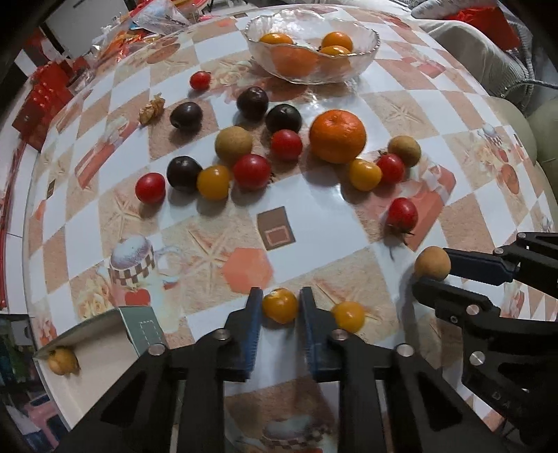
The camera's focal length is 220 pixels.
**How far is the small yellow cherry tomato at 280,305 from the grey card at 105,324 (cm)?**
13.2 cm

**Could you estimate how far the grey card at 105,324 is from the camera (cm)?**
10.9 cm

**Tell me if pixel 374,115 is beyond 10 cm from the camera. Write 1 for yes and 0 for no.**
1

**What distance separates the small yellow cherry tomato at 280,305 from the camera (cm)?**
11.3 cm

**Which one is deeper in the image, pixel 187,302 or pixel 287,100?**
Pixel 287,100

